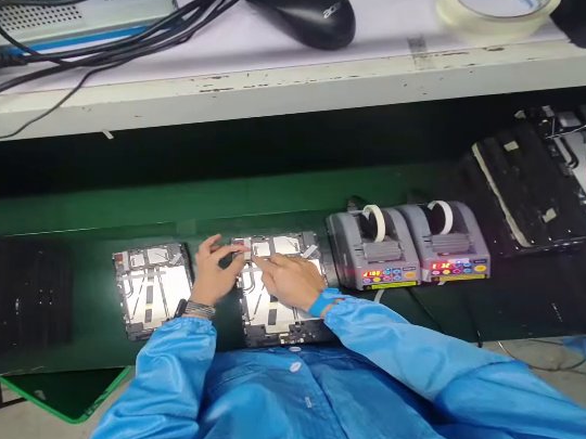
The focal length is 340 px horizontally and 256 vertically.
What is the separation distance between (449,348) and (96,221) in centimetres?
73.8

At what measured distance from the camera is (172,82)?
0.317m

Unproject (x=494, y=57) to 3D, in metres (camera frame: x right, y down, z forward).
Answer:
(0.172, -0.184, 0.346)

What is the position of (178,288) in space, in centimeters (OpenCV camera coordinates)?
(-23.4, 18.6, 64.9)

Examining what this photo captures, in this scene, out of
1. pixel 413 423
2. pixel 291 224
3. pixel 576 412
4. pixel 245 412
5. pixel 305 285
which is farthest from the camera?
pixel 291 224

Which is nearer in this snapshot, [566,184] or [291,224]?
[566,184]

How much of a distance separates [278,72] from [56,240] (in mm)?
599

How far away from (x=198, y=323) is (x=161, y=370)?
0.091 meters

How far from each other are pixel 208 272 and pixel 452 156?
523 mm

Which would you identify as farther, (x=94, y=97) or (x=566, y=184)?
(x=566, y=184)

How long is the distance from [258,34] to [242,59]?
0.122 feet

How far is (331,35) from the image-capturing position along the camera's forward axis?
1.094 ft

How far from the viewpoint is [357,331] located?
1.411 feet

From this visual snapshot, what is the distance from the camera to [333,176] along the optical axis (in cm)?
75.4

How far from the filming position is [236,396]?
0.373 meters

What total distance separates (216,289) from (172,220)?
1.049 feet

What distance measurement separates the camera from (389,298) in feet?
2.328

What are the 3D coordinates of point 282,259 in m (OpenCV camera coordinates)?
(-0.019, 0.085, 0.527)

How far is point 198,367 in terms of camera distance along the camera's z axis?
0.411m

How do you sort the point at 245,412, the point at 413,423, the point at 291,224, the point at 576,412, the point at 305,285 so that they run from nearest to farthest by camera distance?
the point at 413,423
the point at 576,412
the point at 245,412
the point at 305,285
the point at 291,224

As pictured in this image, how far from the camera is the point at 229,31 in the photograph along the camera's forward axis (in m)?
0.342

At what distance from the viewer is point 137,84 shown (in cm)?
31.5

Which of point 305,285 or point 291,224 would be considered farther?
point 291,224
